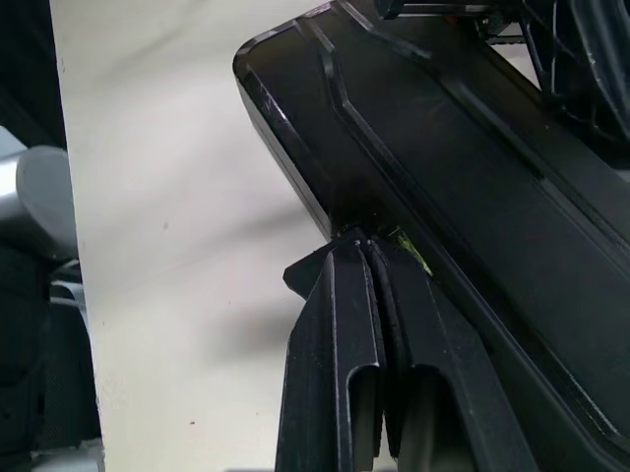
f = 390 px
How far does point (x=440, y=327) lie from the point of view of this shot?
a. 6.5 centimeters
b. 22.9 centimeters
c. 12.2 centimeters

a. 6.5 centimeters

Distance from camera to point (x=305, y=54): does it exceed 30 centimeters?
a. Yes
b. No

b. No

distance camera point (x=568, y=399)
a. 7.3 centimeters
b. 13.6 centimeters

a. 7.3 centimeters

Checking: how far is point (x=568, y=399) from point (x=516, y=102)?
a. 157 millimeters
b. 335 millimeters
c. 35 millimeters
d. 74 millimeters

d. 74 millimeters

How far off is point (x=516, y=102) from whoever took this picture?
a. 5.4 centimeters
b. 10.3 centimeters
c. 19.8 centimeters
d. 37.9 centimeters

b. 10.3 centimeters

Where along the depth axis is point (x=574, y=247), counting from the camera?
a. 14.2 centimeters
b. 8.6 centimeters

b. 8.6 centimeters

